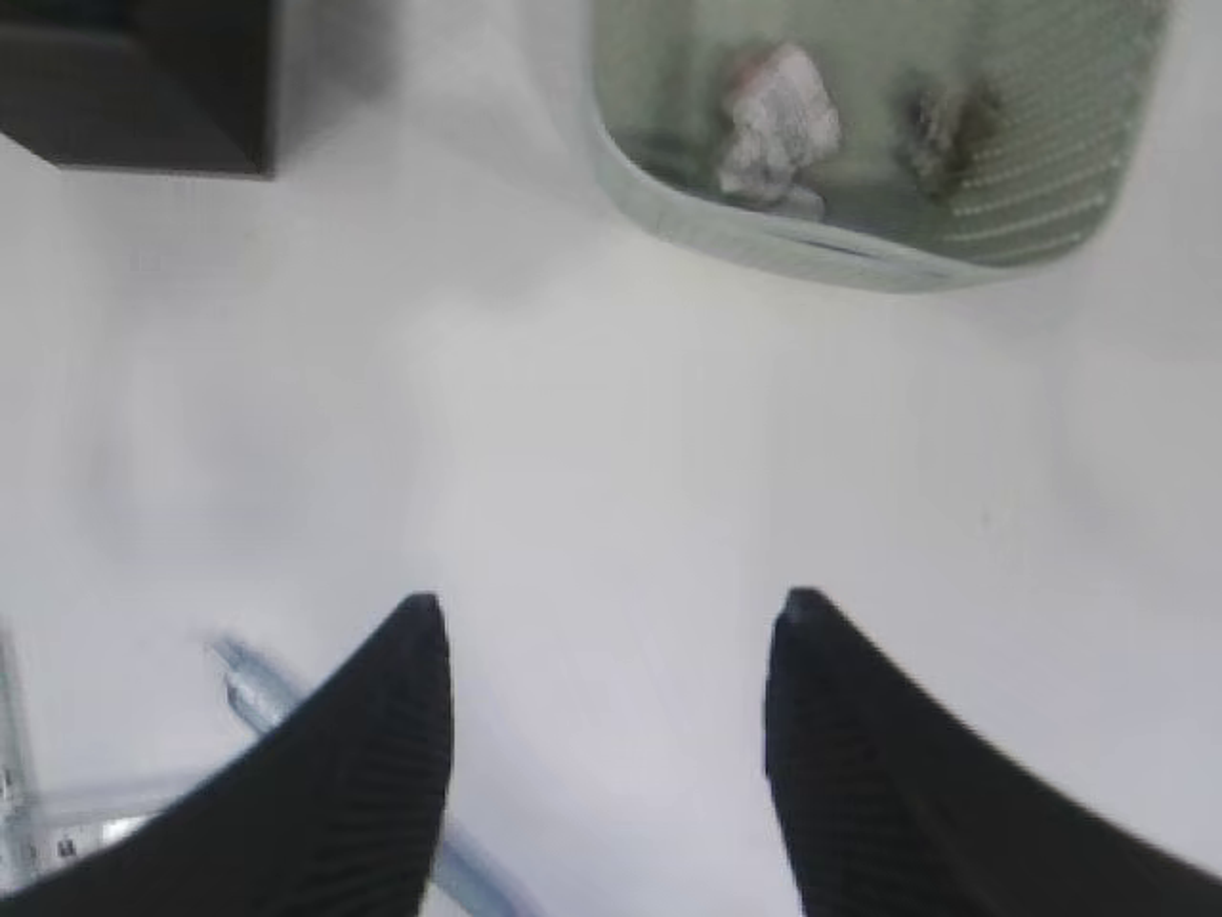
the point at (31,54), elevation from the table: 10 cm
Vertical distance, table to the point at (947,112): 2 cm
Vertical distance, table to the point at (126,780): 0 cm
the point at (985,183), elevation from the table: 2 cm
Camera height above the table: 32 cm
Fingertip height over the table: 20 cm
